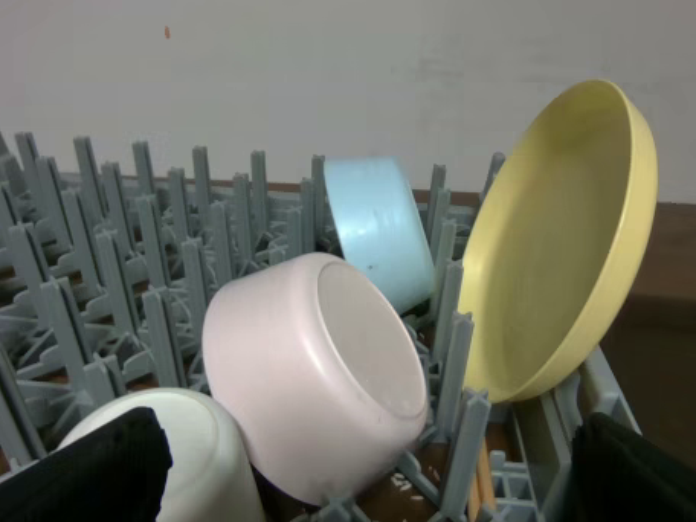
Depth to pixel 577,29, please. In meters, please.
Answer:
0.521 m.
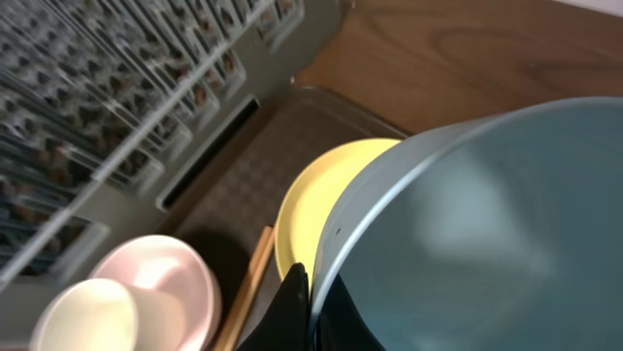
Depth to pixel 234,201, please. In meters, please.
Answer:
0.327 m.
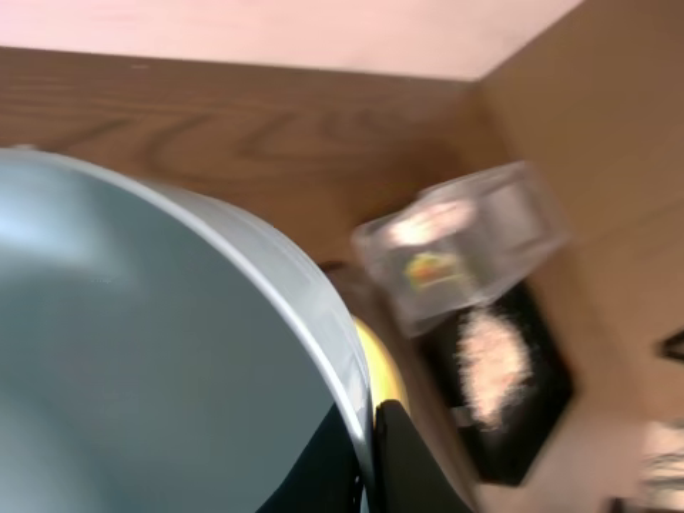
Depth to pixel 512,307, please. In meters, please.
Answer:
0.686 m.
